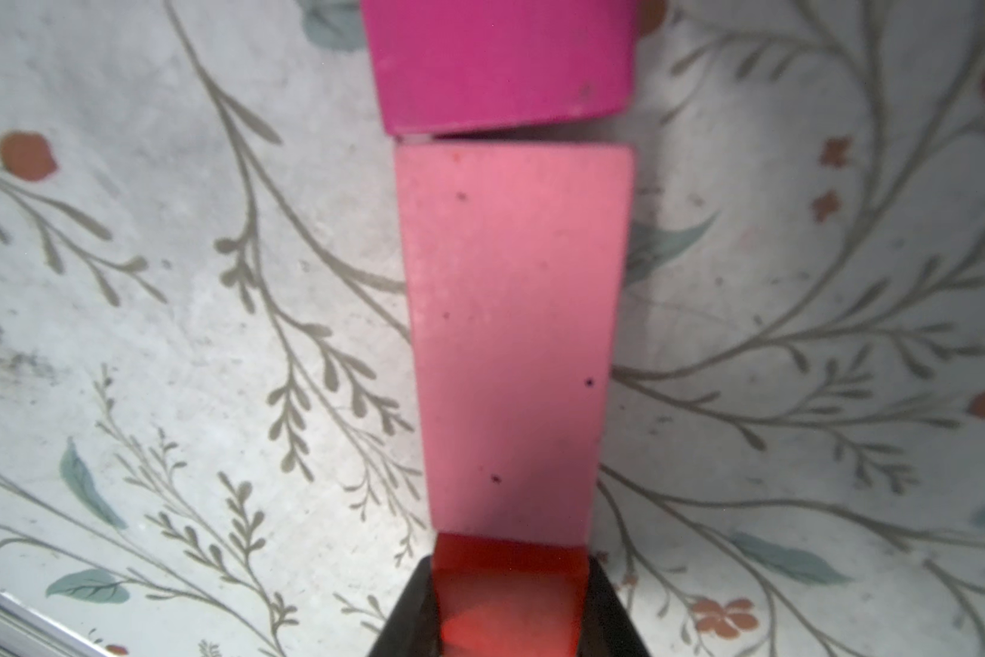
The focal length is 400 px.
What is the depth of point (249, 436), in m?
0.09
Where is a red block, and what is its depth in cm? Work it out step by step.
Pixel: (508, 614)
Edges: (436, 597), (581, 613)
Apparent size = sqrt((581 - 436)^2 + (613 - 597)^2) = 146 px
True size ≈ 2.9 cm
Distance = focal length * true size / apparent size = 400 * 2.9 / 146 = 7.9 cm
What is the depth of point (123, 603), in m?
0.12
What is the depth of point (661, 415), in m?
0.07
